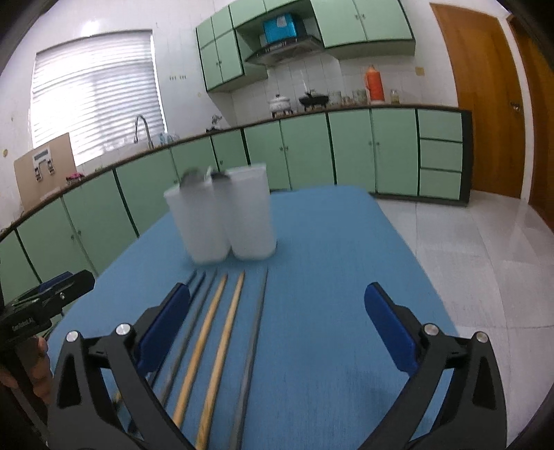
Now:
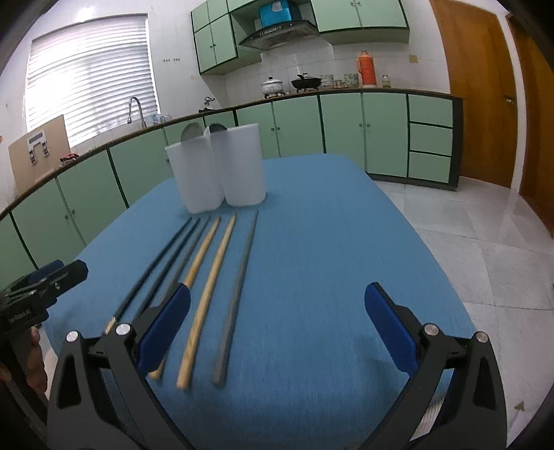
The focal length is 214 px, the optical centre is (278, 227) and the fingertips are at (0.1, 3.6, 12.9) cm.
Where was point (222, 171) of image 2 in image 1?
[227, 223]
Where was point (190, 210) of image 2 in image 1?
[195, 259]
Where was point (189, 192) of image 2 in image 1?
[193, 243]
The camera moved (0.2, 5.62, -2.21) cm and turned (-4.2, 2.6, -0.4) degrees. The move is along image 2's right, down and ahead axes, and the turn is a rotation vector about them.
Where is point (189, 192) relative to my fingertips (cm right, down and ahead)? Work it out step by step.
In image 1: (193, 243)
Lens distortion: too large to triangulate
Depth by eye ≈ 32.3 cm
Right of the camera ≈ -14.5 cm
Down from the camera ≈ -5.6 cm
Offset = (right, down, depth) - fingertips = (-14.5, -5.6, 32.3) - (0.1, 3.6, 12.9) = (-14.6, -9.2, 19.4) cm
Between the fingers? no
